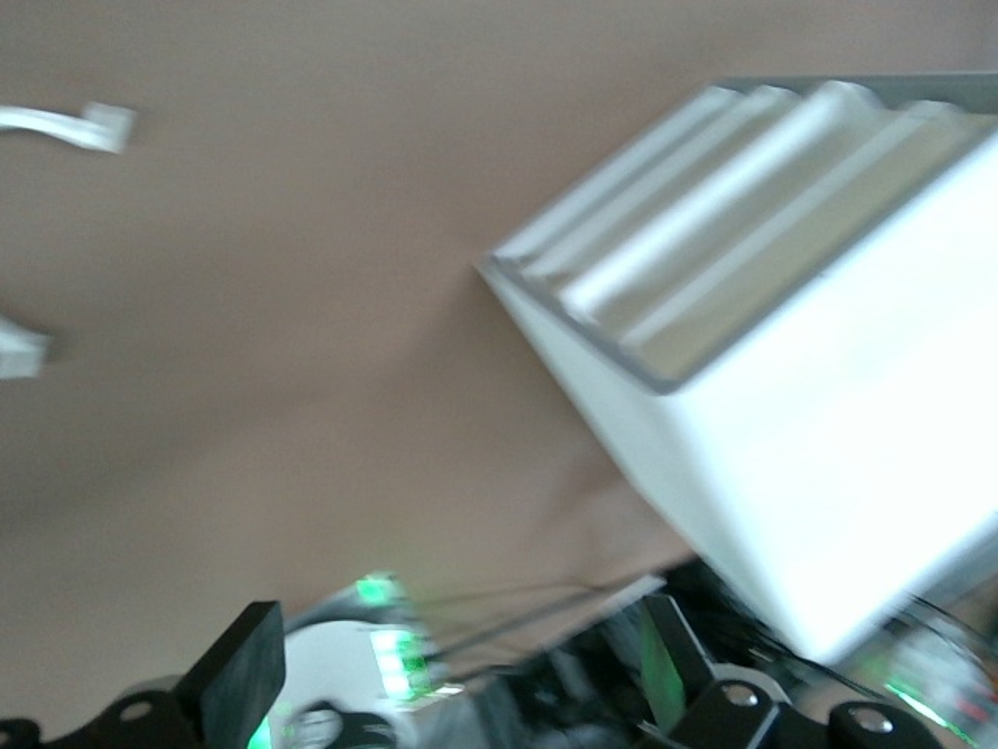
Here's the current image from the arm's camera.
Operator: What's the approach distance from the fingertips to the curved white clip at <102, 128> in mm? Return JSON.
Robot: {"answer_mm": 235}
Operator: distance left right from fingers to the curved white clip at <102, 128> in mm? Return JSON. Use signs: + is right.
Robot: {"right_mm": -246}
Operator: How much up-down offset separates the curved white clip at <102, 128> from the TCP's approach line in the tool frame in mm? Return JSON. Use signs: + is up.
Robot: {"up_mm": 203}
